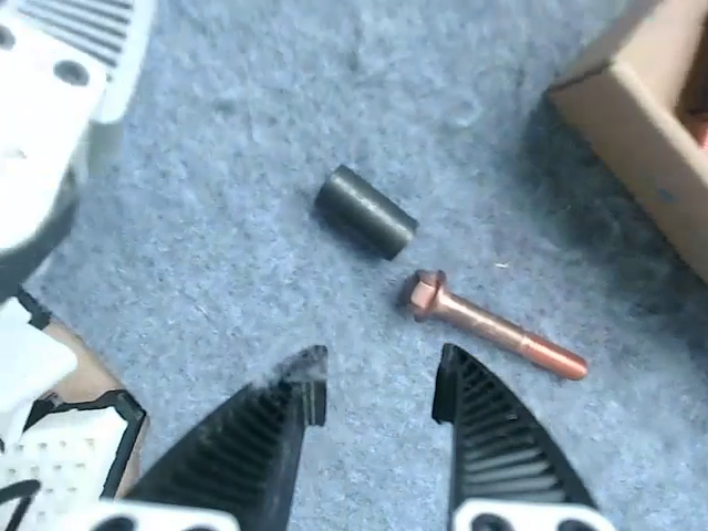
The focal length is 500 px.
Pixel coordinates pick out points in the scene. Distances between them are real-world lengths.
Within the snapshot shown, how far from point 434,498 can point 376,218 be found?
0.393ft

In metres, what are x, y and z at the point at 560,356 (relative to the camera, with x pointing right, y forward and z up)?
(0.072, 0.186, -0.034)

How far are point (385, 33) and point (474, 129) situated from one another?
1.78 inches

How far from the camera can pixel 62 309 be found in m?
0.193

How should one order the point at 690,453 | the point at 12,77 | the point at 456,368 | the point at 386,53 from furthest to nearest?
the point at 690,453 → the point at 386,53 → the point at 456,368 → the point at 12,77

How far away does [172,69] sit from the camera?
176mm

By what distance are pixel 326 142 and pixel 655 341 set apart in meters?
0.145

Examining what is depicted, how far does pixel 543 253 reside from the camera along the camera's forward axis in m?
0.186

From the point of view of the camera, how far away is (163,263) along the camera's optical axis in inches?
7.46

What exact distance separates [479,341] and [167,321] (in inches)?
4.76

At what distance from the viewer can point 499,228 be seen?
184 millimetres

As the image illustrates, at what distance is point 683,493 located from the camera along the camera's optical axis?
7.95 inches

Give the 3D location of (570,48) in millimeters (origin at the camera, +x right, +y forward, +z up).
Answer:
(70, 173, 75)

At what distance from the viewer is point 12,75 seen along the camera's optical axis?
72 mm

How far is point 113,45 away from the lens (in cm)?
9.1

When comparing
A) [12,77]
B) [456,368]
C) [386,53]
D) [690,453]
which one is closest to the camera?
[12,77]

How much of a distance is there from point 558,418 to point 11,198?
0.193 metres

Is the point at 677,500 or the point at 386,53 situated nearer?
the point at 386,53

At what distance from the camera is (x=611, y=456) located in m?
0.200

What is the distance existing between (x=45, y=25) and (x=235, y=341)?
0.423 ft

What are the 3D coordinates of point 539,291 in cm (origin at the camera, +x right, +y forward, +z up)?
(6.5, 18.8, -1.0)

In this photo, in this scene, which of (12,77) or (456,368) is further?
(456,368)
